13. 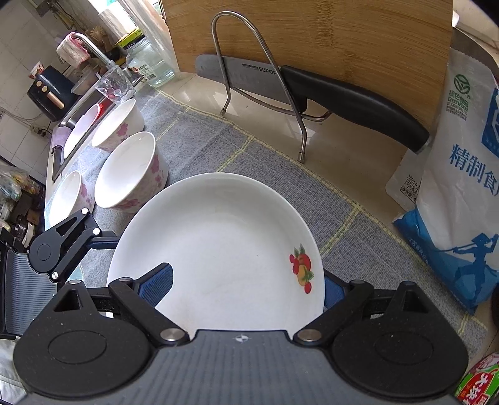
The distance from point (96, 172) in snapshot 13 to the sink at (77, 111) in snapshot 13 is 83.5 centimetres.
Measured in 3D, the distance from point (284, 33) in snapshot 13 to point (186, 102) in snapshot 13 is 25.4 centimetres.
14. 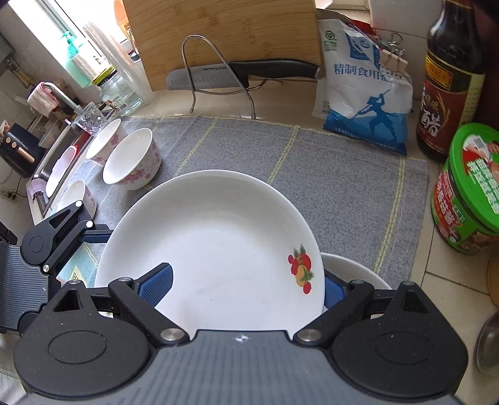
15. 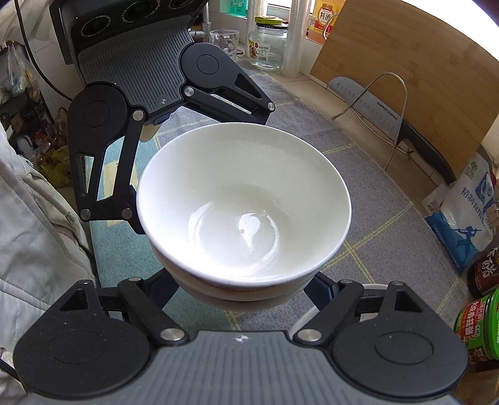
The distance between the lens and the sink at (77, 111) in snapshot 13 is 88.0 centimetres.
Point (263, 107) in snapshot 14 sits 34.8 centimetres from the camera.
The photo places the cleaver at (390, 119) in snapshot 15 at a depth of 31.4 centimetres.
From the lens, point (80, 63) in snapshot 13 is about 55.6 centimetres away.
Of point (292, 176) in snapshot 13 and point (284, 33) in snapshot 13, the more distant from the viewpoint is point (292, 176) in snapshot 13.
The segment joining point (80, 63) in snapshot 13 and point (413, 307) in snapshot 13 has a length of 98.7 centimetres.
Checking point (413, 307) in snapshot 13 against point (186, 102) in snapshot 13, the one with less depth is point (413, 307) in snapshot 13.
